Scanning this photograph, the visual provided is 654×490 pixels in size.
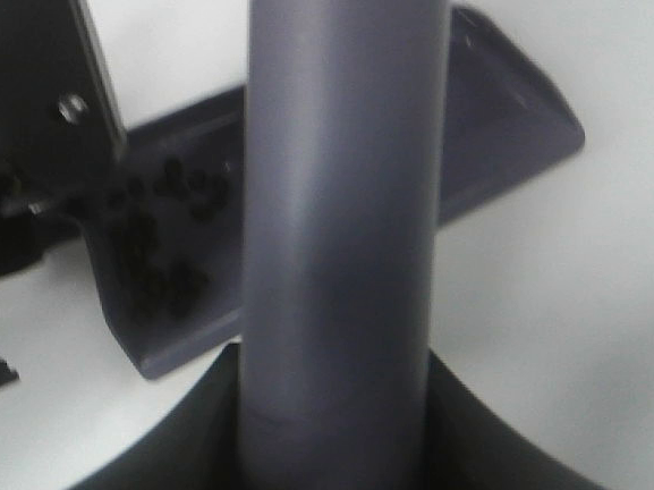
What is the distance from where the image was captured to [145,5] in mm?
291

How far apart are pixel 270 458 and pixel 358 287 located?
3.0 centimetres

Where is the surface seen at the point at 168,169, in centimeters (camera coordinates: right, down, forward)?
(-7.8, -3.7, 27.7)

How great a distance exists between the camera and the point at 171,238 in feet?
0.894

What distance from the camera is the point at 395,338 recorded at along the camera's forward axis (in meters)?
0.085

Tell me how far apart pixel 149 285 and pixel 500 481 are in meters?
0.227

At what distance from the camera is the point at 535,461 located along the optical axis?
0.249ft

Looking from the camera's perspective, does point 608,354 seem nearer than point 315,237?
No

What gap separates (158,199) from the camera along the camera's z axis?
0.276 m

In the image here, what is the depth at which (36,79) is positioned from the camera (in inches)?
6.41

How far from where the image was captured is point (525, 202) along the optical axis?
246 millimetres

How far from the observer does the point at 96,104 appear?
0.524 feet

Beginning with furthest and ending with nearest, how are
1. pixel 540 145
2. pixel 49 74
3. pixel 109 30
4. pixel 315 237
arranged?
pixel 109 30 → pixel 540 145 → pixel 49 74 → pixel 315 237

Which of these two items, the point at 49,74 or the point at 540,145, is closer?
the point at 49,74

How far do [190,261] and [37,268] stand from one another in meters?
0.083

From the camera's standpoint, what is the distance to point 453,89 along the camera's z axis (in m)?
0.260

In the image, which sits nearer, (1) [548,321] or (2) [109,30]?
(1) [548,321]

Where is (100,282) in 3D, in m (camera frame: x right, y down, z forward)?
(-0.110, 0.018, 0.276)

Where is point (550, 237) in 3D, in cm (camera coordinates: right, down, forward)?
(9.4, -0.3, 24.2)

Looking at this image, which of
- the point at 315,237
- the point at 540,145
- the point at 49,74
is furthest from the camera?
the point at 540,145

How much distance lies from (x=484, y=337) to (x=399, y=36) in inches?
7.22

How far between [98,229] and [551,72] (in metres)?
0.224
